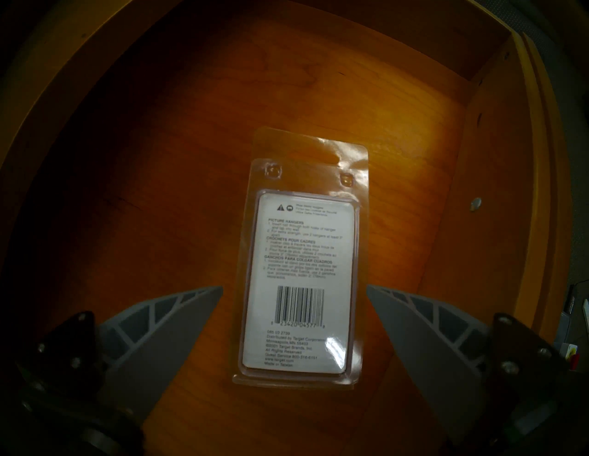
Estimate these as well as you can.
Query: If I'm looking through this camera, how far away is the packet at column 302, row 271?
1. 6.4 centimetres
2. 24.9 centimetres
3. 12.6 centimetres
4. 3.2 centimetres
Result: 3. 12.6 centimetres
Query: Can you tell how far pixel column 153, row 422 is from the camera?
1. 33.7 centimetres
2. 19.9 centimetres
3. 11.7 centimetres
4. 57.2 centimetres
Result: 3. 11.7 centimetres
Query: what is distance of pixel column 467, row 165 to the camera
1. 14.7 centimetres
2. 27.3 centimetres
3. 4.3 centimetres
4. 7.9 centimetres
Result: 1. 14.7 centimetres
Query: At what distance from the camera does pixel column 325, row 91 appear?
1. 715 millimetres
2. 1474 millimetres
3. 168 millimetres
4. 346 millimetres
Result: 3. 168 millimetres
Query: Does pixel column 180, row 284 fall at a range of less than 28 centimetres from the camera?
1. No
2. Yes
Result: 2. Yes
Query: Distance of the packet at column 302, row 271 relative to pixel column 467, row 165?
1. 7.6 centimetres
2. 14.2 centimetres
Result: 2. 14.2 centimetres
